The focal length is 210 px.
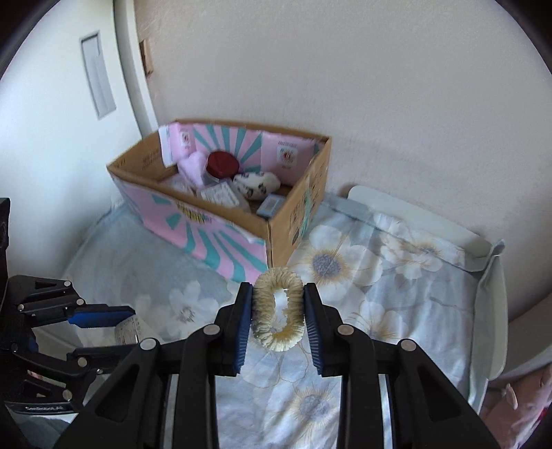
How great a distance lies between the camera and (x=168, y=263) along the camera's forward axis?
24.3 cm

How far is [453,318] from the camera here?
17.0 cm

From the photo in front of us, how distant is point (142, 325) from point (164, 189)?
0.15 m

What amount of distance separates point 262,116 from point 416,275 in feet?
0.96

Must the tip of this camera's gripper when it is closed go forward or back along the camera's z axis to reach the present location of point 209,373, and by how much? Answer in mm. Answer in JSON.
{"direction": "back", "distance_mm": 73}

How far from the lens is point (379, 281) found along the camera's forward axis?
0.23 m

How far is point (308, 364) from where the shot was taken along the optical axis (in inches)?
7.14

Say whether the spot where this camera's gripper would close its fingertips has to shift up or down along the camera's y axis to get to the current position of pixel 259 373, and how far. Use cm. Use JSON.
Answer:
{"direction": "down", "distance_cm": 10.1}

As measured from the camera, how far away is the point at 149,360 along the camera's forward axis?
0.179 ft

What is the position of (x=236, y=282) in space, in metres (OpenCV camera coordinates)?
(-0.048, 0.055, 0.235)

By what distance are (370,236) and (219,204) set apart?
0.20m

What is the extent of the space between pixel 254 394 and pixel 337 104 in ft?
1.07

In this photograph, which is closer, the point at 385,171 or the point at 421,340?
the point at 421,340

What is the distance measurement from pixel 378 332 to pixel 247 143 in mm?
295

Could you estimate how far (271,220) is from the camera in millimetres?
149

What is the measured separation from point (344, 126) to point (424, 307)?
0.23m

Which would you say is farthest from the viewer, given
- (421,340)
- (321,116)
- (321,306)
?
(321,116)

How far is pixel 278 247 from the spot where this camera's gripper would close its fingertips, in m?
0.06

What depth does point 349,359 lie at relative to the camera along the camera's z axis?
6.1 centimetres

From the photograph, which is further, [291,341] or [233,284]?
[233,284]

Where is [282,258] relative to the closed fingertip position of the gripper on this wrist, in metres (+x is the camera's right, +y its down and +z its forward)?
(0.002, -0.012, 0.083)

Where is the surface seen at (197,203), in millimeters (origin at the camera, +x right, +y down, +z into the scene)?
(-69, -26, 168)

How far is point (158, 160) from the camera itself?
0.34 m

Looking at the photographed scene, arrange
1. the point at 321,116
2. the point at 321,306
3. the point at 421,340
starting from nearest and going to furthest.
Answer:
the point at 321,306 < the point at 421,340 < the point at 321,116

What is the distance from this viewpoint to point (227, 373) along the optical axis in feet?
0.21

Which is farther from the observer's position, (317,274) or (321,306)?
(317,274)

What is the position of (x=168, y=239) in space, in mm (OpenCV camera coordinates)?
(-150, 8, 260)
